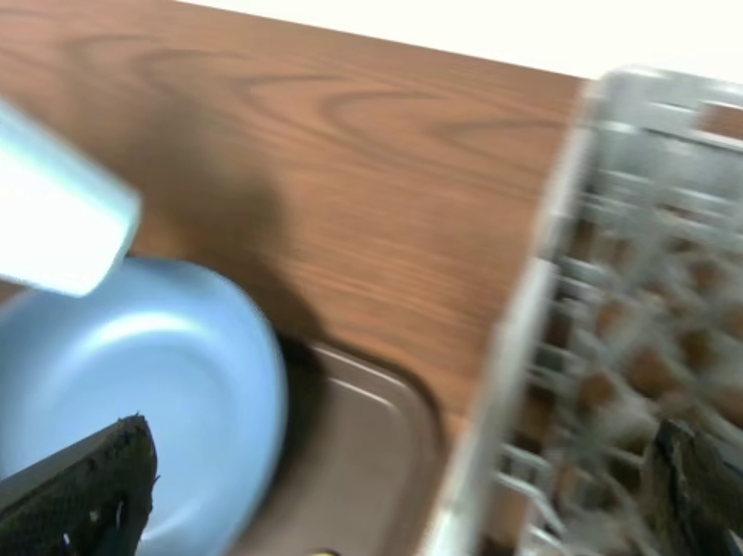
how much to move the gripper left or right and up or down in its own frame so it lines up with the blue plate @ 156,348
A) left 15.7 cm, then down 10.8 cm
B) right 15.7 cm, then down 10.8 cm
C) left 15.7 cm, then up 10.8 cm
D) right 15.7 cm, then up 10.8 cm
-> A
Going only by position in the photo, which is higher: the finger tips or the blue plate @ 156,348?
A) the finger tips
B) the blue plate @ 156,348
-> B
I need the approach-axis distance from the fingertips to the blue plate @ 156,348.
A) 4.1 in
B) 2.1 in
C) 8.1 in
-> C
